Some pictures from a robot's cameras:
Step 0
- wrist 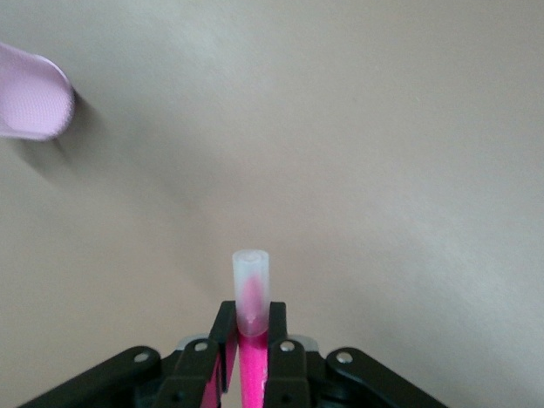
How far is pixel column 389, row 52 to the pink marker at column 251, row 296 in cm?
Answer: Roughly 27.3 cm
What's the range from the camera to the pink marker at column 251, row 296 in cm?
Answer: Roughly 13.3 cm
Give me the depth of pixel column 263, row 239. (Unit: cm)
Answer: Roughly 34.4 cm
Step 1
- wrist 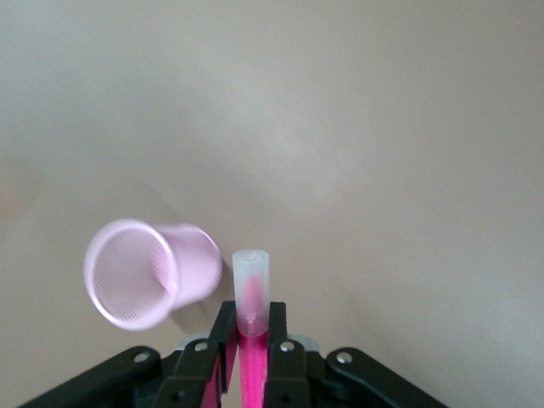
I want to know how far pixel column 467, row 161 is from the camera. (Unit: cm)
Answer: Roughly 31.1 cm
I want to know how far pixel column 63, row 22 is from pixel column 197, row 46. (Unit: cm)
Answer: Roughly 20.7 cm
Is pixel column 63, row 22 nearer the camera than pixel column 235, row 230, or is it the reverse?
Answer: Pixel column 235, row 230
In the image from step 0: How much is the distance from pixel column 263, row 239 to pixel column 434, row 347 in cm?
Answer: Roughly 20.9 cm
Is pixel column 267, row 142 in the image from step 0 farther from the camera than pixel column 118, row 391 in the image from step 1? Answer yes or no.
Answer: Yes
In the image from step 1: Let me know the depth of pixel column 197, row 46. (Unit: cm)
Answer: Roughly 39.4 cm
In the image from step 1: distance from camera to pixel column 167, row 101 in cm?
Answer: Roughly 40.1 cm
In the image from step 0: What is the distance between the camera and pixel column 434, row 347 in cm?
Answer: Roughly 34.3 cm
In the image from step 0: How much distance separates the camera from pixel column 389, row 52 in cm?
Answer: Roughly 30.8 cm
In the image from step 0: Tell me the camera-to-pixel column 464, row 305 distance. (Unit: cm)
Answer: Roughly 33.4 cm
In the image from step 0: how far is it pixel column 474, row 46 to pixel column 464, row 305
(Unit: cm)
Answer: Roughly 24.6 cm
